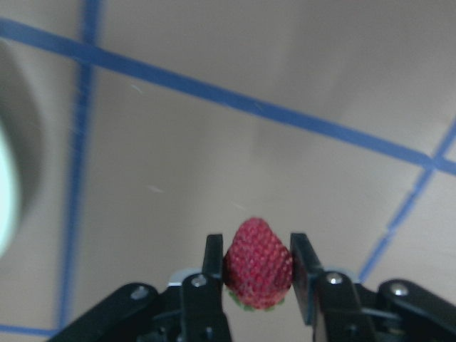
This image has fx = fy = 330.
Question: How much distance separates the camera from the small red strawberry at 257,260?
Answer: roughly 13.7cm

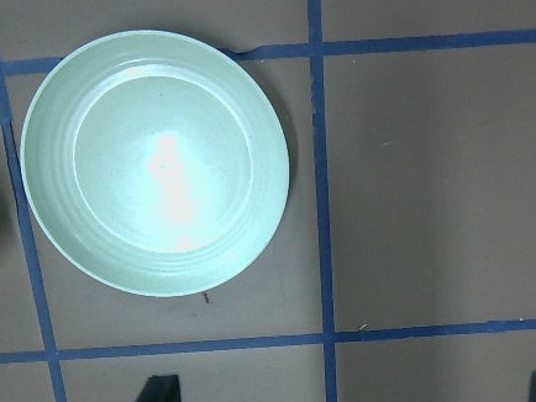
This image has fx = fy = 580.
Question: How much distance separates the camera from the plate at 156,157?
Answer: roughly 44.3cm

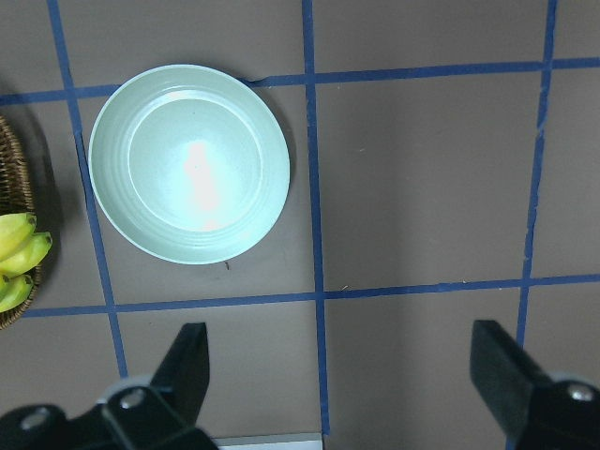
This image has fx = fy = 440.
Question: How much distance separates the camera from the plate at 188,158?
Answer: roughly 44.8cm

